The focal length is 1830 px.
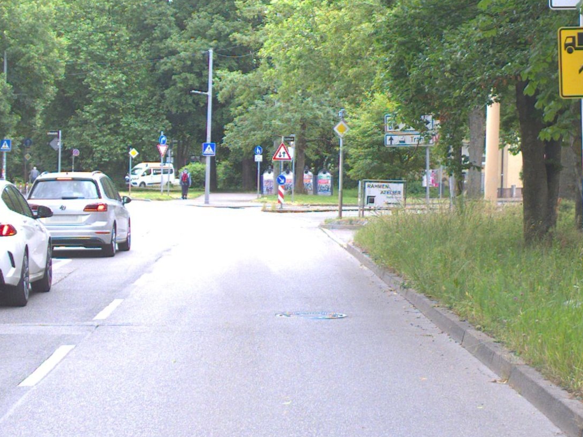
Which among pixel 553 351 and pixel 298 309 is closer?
pixel 553 351

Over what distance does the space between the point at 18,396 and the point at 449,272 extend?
10.2 m

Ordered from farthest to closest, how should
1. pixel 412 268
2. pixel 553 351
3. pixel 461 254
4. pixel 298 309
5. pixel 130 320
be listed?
pixel 412 268, pixel 461 254, pixel 298 309, pixel 130 320, pixel 553 351

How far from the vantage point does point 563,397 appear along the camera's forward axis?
462 inches

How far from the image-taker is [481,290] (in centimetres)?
1940

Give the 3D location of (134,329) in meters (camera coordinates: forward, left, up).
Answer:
(18.17, 1.55, -1.10)

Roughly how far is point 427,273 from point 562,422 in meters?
12.6

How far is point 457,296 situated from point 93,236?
14.2 meters

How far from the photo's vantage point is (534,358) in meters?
14.0

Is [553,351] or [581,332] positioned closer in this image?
[581,332]

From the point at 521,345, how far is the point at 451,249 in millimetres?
8900

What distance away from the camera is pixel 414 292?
78.4 feet

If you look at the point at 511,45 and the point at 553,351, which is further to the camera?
the point at 511,45

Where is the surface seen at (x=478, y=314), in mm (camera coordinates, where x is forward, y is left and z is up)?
(17956, -1834, -934)

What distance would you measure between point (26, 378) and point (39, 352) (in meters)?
2.08

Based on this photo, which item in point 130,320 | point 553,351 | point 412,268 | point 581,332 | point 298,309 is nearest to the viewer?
point 581,332

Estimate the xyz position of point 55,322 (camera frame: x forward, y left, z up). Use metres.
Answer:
(18.75, 2.41, -1.05)

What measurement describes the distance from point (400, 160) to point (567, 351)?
44186 millimetres

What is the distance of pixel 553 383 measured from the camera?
12532mm

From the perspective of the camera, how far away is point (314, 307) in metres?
21.5

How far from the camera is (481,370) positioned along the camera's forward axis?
14.6m

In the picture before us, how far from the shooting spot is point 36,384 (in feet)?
43.5

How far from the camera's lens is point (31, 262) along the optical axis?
797 inches
